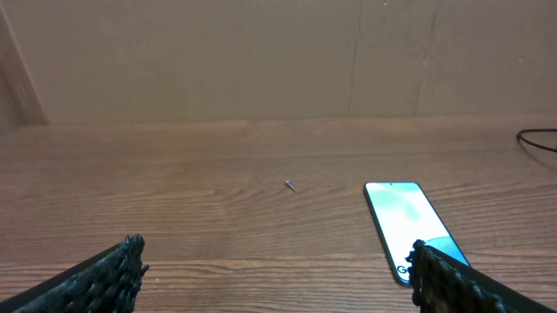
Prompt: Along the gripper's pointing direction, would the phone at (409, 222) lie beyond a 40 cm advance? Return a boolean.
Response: False

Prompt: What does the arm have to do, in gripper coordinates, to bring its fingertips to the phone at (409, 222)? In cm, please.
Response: 15.1 cm to the right, 14.0 cm down and 19.0 cm forward.

